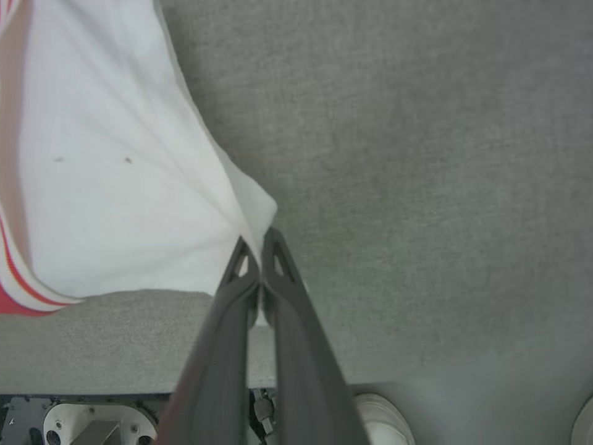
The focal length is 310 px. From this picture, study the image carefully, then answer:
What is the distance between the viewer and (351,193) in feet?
0.436

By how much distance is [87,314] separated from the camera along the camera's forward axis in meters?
0.140

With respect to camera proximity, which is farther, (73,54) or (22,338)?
(22,338)

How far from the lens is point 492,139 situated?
5.26 inches

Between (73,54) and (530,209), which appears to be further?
(530,209)

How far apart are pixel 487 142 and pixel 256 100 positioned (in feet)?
0.321

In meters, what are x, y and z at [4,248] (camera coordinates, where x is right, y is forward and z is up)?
(-0.143, 0.126, -0.013)

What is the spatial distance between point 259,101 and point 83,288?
0.123m

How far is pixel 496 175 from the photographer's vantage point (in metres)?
0.136

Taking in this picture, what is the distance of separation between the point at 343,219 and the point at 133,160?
95mm

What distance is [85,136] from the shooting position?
120mm

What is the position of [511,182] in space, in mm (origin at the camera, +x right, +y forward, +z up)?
(90, 137, 17)

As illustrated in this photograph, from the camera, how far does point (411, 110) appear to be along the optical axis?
124mm

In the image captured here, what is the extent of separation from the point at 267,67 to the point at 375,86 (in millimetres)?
44

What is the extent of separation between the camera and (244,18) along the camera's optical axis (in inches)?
4.64

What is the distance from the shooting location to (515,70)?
0.413ft

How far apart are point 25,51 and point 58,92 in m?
0.022

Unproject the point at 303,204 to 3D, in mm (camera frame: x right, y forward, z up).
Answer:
(3, 134, 8)

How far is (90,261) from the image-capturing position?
13.0 centimetres

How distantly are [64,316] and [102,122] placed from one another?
103 millimetres

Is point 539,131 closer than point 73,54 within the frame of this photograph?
No
